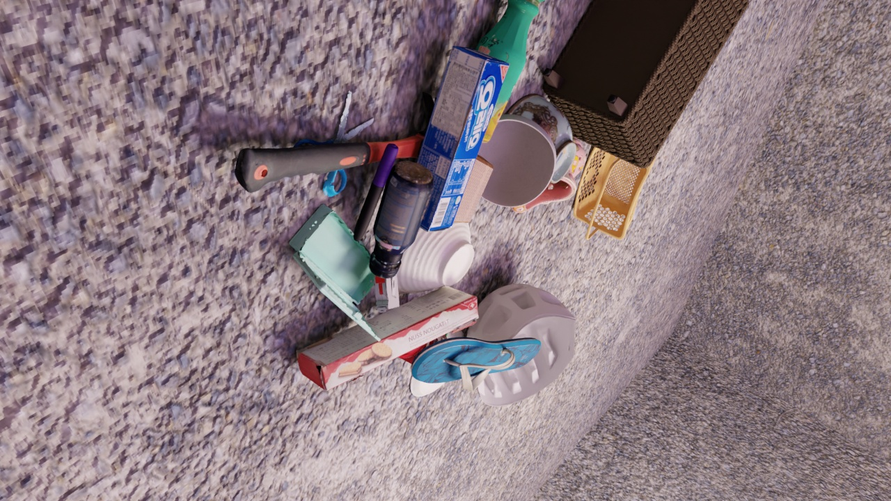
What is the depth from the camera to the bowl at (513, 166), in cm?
94.4
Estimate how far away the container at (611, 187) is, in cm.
133.3
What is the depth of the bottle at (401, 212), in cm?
79.6
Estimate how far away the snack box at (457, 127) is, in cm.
79.9
